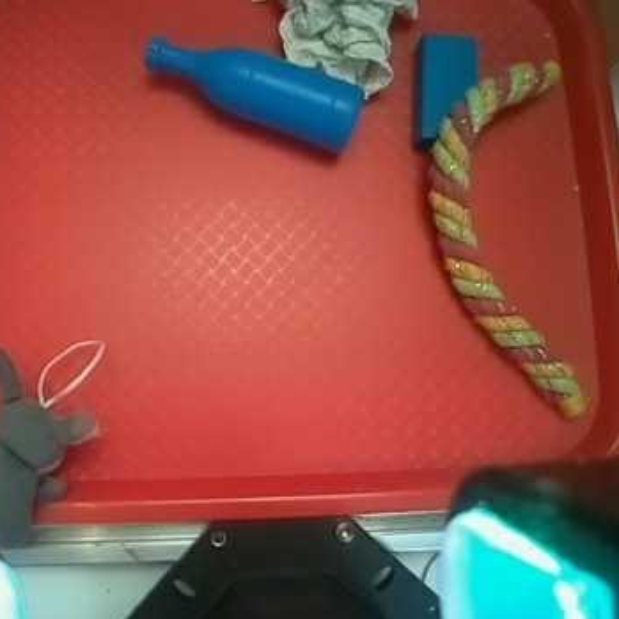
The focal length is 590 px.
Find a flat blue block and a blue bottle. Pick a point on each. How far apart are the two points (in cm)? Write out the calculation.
Flat blue block: pixel (444, 87), depth ≈ 28.7 cm
Blue bottle: pixel (263, 93), depth ≈ 27.1 cm
Gap across the image ≈ 9.2 cm
Depth gap = 28.7 − 27.1 = 1.6 cm
Total distance = √(gap across the image² + depth gap²) = √(9.2² + 1.6²) = 9.3 cm
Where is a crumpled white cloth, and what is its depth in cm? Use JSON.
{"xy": [341, 7], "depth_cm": 27.6}
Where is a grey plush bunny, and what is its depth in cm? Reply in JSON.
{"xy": [15, 449], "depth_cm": 25.7}
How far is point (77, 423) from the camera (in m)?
0.25
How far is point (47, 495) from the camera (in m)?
0.27
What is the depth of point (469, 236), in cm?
27.4
